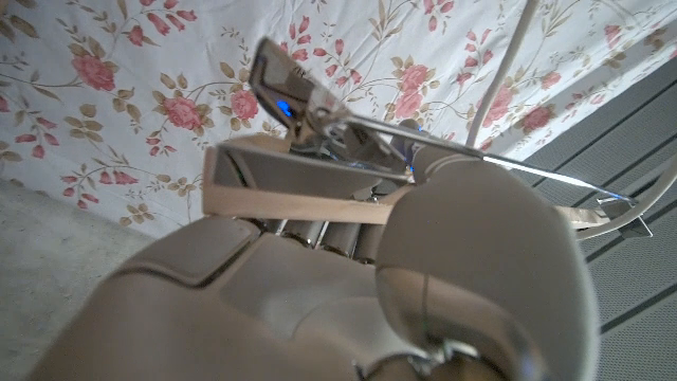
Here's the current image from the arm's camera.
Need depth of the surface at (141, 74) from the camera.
Its depth is about 39.0 centimeters.

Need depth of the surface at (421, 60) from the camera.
Its depth is about 42.5 centimeters.

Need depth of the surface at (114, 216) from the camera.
Its depth is about 53.9 centimeters.

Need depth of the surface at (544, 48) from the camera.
Its depth is about 43.0 centimeters.

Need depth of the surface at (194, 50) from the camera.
Its depth is about 38.1 centimeters.

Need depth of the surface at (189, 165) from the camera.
Its depth is about 49.2 centimeters.

